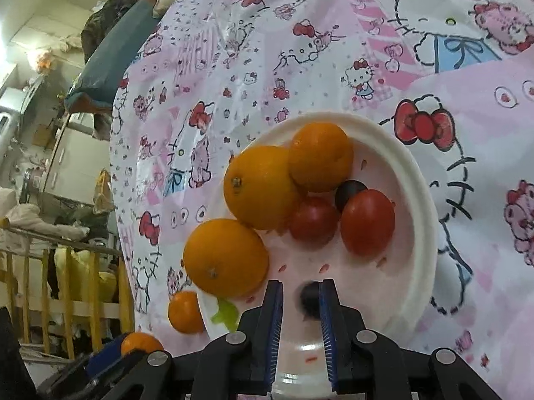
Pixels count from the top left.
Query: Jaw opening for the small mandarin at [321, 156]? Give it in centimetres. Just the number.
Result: 4
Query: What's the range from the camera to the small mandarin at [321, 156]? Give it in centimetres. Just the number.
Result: 15
